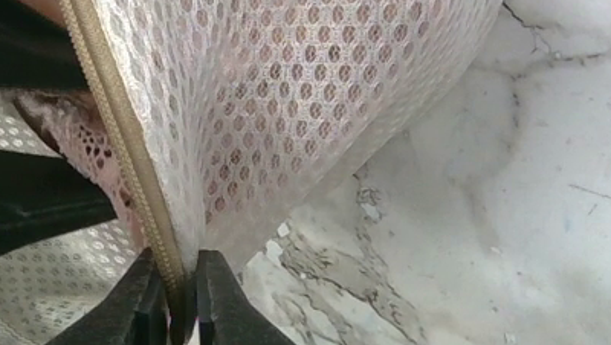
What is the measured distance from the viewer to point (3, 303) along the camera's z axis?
16.7 cm

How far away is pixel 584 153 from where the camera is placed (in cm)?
20.1

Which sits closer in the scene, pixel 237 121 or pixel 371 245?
pixel 237 121

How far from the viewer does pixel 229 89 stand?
0.453ft

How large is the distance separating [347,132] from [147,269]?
0.188ft

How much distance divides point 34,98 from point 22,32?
0.03m

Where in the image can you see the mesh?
(294, 8)

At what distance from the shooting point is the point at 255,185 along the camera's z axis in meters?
0.15

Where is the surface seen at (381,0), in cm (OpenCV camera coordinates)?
(1.5, -3.6, 14.1)

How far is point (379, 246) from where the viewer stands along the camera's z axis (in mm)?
235

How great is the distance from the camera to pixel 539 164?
20.7 cm

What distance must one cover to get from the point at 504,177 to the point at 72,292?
0.13 metres

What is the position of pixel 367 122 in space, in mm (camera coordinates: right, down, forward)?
(14, -12, 160)

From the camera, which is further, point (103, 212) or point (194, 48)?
point (103, 212)

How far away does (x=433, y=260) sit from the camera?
0.23 meters

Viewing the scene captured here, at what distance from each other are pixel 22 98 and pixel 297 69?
0.227 feet

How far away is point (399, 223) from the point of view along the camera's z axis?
0.23 metres

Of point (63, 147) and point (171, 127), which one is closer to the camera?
point (171, 127)
